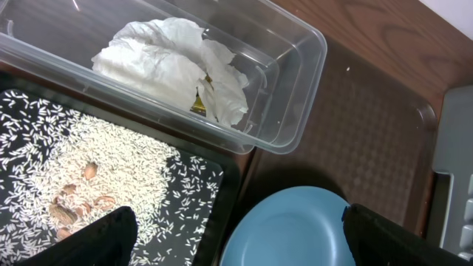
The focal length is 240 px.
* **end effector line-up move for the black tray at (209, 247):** Left by 1.4 inches, down by 7.0 inches
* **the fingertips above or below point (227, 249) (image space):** Above
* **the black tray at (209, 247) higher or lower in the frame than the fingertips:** Lower
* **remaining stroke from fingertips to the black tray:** 5.0 inches
